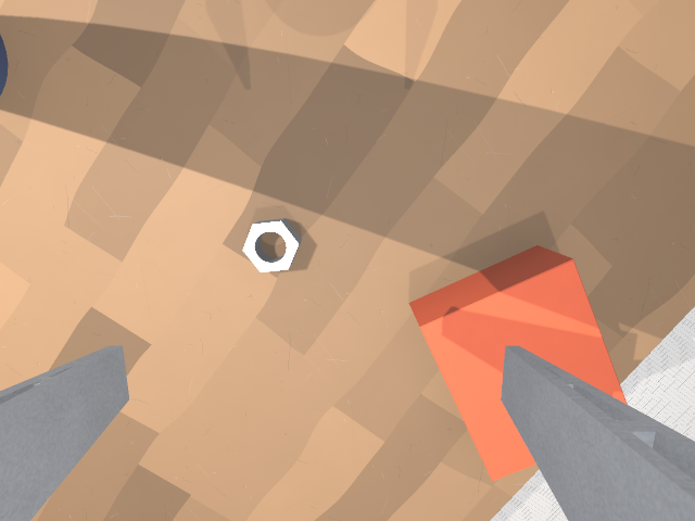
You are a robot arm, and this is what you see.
sensor-to-box at [512, 314] distance (millimetres) = 282
the nut at [261, 255] depth from viewpoint (millimetres) = 318
distance from camera to point [667, 228] (millimetres) = 324
camera range to point [140, 98] (millimetres) = 306
point [515, 128] camera range (millimetres) = 309
